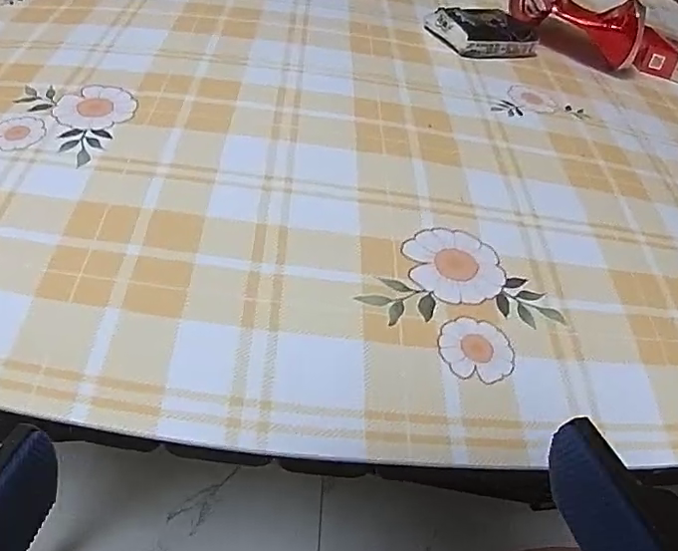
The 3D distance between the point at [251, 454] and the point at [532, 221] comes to six inches.
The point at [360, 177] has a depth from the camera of ten inches.
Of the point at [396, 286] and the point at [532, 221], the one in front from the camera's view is the point at [396, 286].
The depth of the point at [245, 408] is seven inches.
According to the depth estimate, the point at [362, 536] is twenty-five inches from the camera.
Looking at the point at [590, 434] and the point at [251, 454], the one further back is the point at [251, 454].
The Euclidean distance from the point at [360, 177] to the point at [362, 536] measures twenty inches.
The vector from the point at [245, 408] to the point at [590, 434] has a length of four inches.
